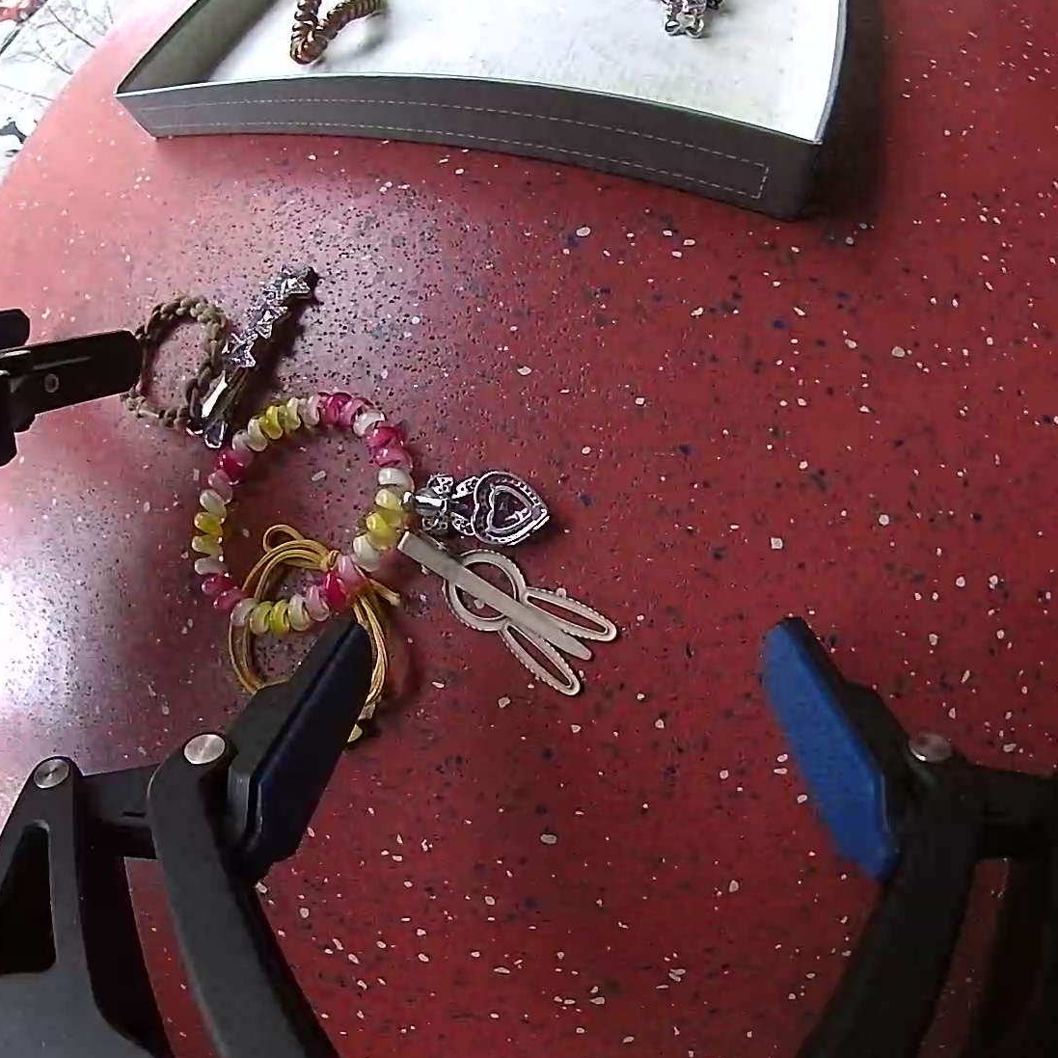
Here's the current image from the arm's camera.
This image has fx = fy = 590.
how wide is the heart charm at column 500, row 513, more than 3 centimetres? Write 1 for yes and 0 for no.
0
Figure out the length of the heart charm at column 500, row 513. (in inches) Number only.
1.3
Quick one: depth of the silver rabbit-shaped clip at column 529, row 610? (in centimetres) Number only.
14.2
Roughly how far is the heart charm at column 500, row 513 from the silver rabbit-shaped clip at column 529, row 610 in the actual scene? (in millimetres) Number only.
25
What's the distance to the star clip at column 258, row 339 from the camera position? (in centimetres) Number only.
15.9
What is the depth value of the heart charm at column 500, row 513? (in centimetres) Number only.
14.5
